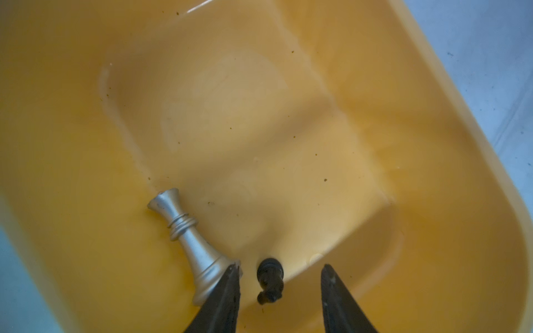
How wide does the black pawn at (x=270, y=281) measure?
=> Probably around 0.015 metres.
How far away does the black pawn at (x=270, y=281) sit from the point where this was shot?
=> 0.110 metres.
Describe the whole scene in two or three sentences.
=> A yellow-orange plastic bin holds a silvery chess piece lying on its side and a small black piece near it. Two dark gripper fingers reach in from the bottom edge of the view. A bluish-grey surface shows outside the bin.
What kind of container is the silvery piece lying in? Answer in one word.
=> Bin
What's the as-the-crow-flies distance from the black pawn at (x=270, y=281) to the storage box at (x=316, y=86)?
=> Straight line: 0.120 metres.
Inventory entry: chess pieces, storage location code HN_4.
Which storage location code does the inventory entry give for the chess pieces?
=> HN_4
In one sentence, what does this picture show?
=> It shows a view down into a yellow-orange bin with a silvery chess piece and a small black piece inside, near a gripper's dark fingers.
